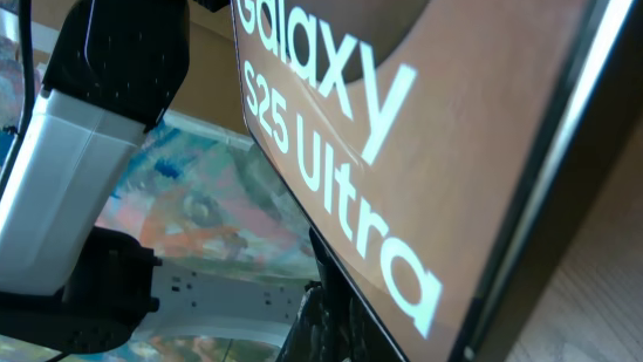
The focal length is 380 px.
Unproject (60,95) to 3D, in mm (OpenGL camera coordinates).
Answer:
(-129, 42, -189)

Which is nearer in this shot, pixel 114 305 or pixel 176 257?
pixel 114 305

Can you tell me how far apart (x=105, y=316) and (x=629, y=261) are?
472mm

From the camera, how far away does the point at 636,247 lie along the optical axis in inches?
13.73

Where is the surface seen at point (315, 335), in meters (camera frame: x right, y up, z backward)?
(-0.001, -0.028, -0.070)

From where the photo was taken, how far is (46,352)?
31.5 cm

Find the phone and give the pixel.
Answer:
(346,142)

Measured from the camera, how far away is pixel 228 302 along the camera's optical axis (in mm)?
402

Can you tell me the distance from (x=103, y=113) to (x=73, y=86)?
1.8 centimetres

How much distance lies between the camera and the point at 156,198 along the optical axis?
1.021 metres

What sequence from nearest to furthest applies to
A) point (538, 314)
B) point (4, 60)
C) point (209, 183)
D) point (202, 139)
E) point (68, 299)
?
point (68, 299) < point (538, 314) < point (4, 60) < point (202, 139) < point (209, 183)

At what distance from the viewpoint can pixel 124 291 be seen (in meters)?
0.341

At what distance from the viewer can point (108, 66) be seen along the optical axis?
0.185m

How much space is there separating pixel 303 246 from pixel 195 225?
14.24 inches

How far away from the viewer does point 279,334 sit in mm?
429

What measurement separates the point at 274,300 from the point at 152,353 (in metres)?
1.068

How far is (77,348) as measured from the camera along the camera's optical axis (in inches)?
12.18

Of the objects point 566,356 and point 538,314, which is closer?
point 566,356
